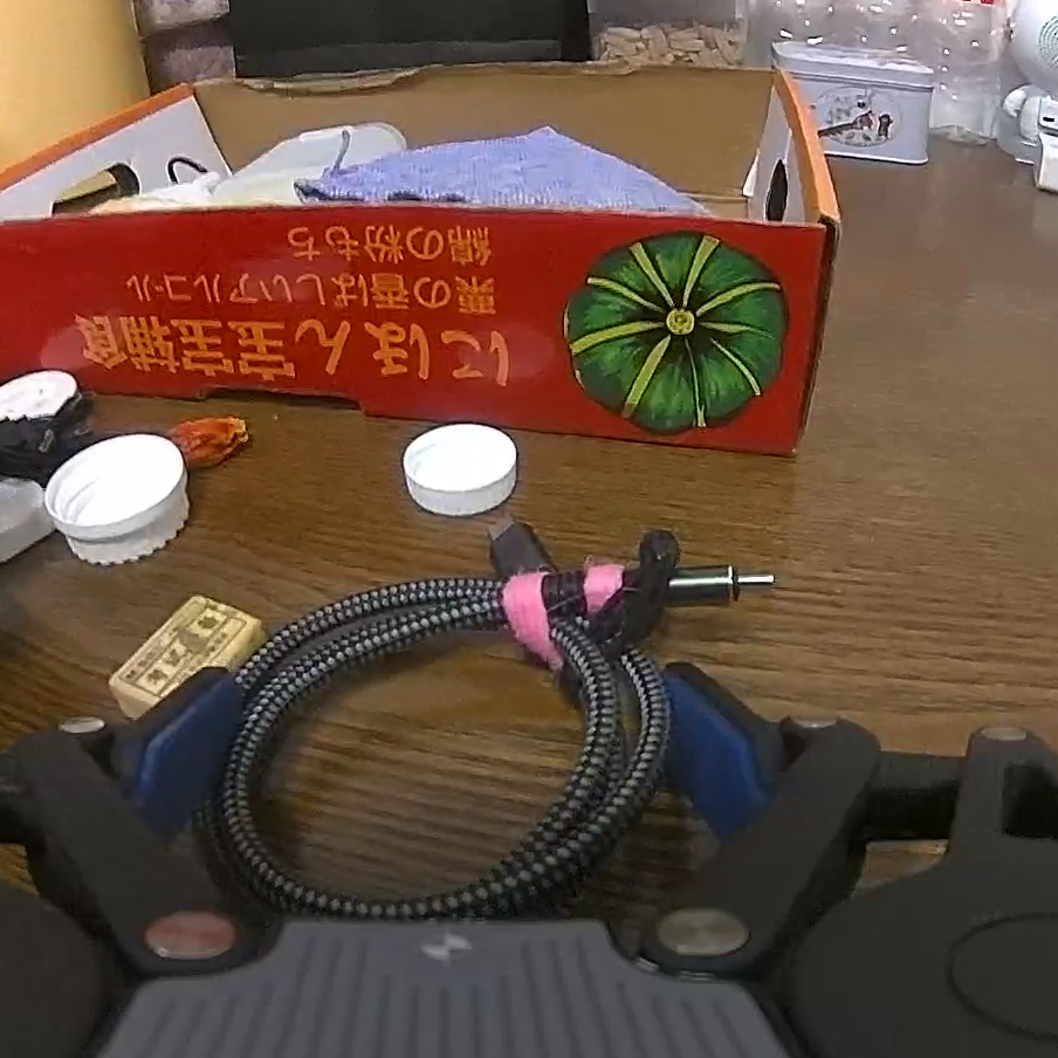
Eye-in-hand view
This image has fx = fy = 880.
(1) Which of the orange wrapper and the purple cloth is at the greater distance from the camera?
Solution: The purple cloth, it's more distant.
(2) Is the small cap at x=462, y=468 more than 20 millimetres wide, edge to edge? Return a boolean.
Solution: true
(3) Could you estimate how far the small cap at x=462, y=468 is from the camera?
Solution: Roughly 231 millimetres from the viewpoint.
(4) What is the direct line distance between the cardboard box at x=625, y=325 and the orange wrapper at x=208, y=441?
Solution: That's roughly 127 millimetres.
